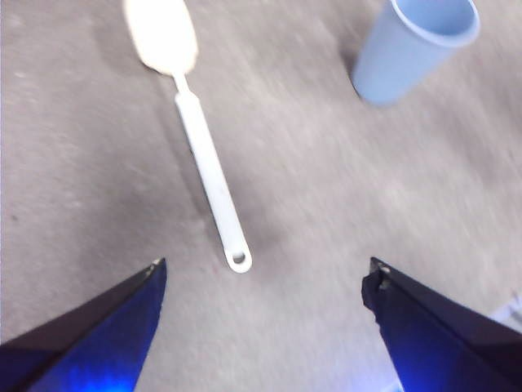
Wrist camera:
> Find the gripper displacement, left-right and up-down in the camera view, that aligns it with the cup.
Right by 0.118 meters, up by 0.088 meters.
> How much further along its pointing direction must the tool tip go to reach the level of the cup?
Roughly 0.218 meters.
